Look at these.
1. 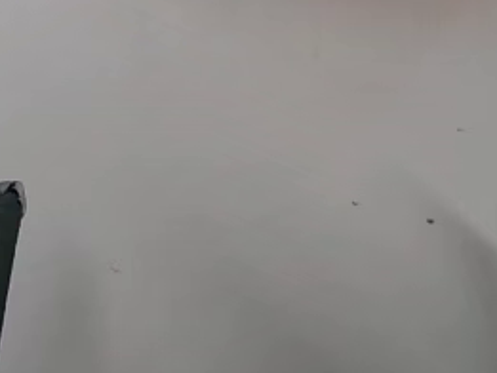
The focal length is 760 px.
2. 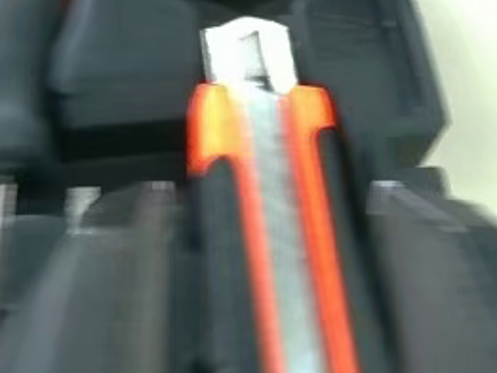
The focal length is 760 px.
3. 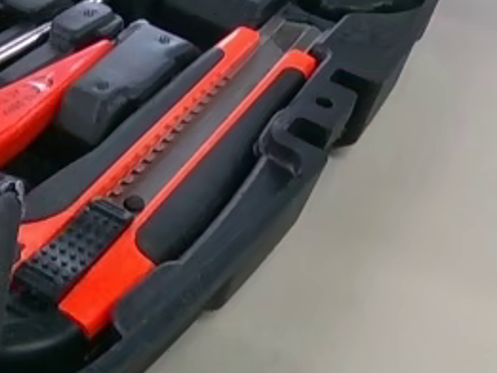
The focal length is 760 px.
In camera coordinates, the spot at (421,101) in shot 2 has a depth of 161 mm.
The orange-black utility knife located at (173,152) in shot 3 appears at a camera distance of 193 mm.
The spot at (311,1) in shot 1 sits 172 mm from the camera.
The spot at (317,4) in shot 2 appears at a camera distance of 176 mm.
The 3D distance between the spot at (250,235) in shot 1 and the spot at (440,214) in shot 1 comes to 33 mm.
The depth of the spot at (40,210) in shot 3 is 171 mm.
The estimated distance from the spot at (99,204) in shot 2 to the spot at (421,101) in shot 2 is 92 mm.
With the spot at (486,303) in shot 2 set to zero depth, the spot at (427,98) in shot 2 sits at 90 mm.
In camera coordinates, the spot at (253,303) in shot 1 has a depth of 126 mm.
